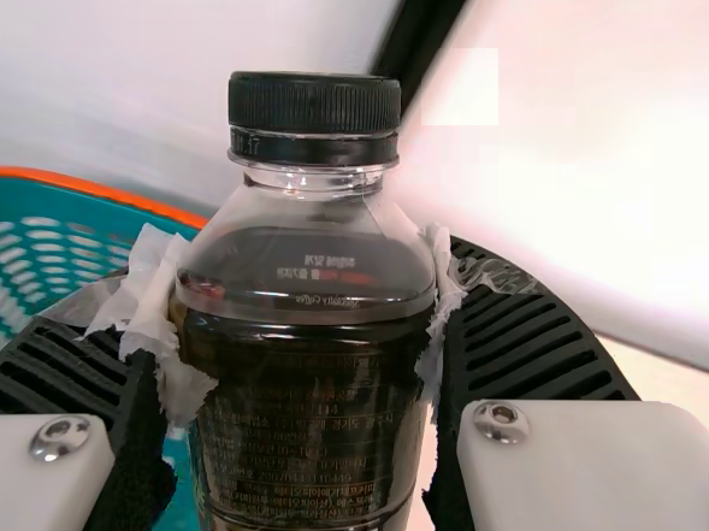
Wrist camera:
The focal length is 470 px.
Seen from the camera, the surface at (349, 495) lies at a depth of 100 millimetres.
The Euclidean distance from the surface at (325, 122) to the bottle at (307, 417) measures 58 millimetres.
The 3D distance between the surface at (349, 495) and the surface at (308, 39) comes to 359 millimetres.
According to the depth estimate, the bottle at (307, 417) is 92 millimetres from the camera.
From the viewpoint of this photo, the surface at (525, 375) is 84 millimetres away.
